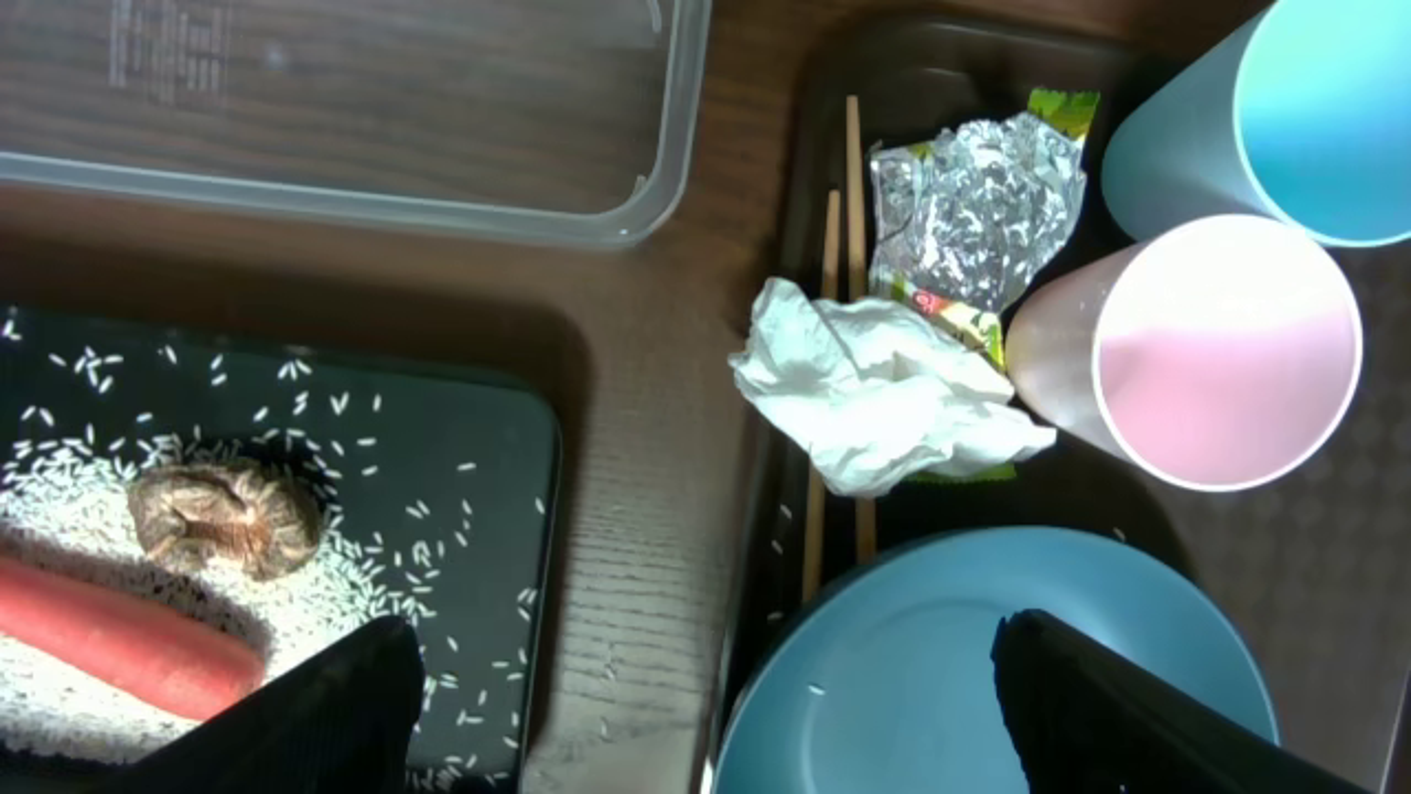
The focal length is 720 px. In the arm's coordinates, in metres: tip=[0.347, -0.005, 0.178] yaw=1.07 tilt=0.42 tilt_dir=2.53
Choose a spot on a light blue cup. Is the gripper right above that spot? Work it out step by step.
Light blue cup: pixel (1271, 135)
Spot straight below the gripper: (685, 463)
Error right in the image ≈ 0.206 m
Error up in the image ≈ 0.121 m
Image right, in the arm's axes = (cos(yaw), sin(yaw)) = (cos(1.07), sin(1.07)) = (0.480, 0.877)
Image up, in the arm's axes = (-sin(yaw), cos(yaw)) = (-0.877, 0.480)
Move = error right * image right + error up * image up = 0.206 * (0.480, 0.877) + 0.121 * (-0.877, 0.480) = (-0.007, 0.239) m
Target = tip + move = (0.347, -0.005) + (-0.007, 0.239) = (0.340, 0.234) m
Distance to move = sqrt((-0.007)^2 + 0.239^2) = 0.239 m
Lined up (within 0.02 m)? 0.239 >= 0.02, so no
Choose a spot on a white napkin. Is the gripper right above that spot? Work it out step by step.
White napkin: pixel (874, 389)
Spot straight below the gripper: (685, 463)
Error right in the image ≈ 0.064 m
Error up in the image ≈ 0.031 m
Image right, in the arm's axes = (cos(yaw), sin(yaw)) = (cos(1.07), sin(1.07)) = (0.480, 0.877)
Image up, in the arm's axes = (-sin(yaw), cos(yaw)) = (-0.877, 0.480)
Move = error right * image right + error up * image up = 0.064 * (0.480, 0.877) + 0.031 * (-0.877, 0.480) = (0.004, 0.071) m
Target = tip + move = (0.347, -0.005) + (0.004, 0.071) = (0.351, 0.066) m
Distance to move = sqrt(0.004^2 + 0.071^2) = 0.071 m
Lined up (within 0.02 m)? 0.071 >= 0.02, so no
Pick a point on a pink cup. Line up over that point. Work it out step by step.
Pink cup: pixel (1182, 351)
Spot straight below the gripper: (685, 463)
Error right in the image ≈ 0.170 m
Error up in the image ≈ 0.044 m
Image right, in the arm's axes = (cos(yaw), sin(yaw)) = (cos(1.07), sin(1.07)) = (0.480, 0.877)
Image up, in the arm's axes = (-sin(yaw), cos(yaw)) = (-0.877, 0.480)
Move = error right * image right + error up * image up = 0.170 * (0.480, 0.877) + 0.044 * (-0.877, 0.480) = (0.043, 0.170) m
Target = tip + move = (0.347, -0.005) + (0.043, 0.170) = (0.390, 0.165) m
Distance to move = sqrt(0.043^2 + 0.170^2) = 0.175 m
Lined up to begin with (within 0.02 m)? 0.175 >= 0.02, so no
